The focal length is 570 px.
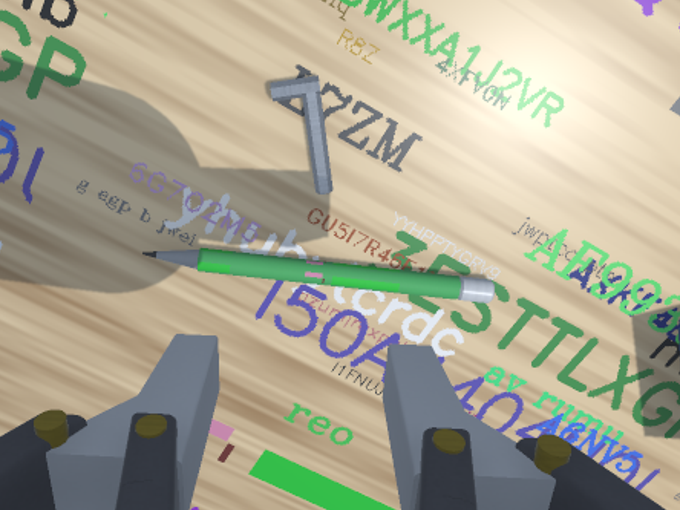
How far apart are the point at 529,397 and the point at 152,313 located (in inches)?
5.19

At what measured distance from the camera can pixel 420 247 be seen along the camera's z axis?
0.586 feet

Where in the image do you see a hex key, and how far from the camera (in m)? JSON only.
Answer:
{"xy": [313, 124], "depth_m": 0.157}

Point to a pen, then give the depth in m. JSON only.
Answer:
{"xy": [331, 274], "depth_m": 0.173}

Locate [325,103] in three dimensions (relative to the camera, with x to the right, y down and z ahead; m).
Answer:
(-0.004, -0.043, 0.159)

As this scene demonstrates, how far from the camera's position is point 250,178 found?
16.7cm

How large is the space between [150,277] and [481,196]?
10.6cm

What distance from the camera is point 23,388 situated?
0.194 meters

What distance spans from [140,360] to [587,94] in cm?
16.2

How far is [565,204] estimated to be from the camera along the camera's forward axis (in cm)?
17.5

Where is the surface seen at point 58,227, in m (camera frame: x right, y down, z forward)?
(-0.088, -0.009, 0.170)

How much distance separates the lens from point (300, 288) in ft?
0.599

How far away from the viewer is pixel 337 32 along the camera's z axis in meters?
0.152

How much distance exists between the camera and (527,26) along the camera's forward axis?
0.154 metres

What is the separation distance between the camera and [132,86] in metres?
0.154
